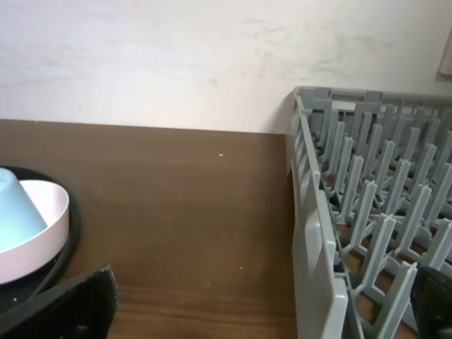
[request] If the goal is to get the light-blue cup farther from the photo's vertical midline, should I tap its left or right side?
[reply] right
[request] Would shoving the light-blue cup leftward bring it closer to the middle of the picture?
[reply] no
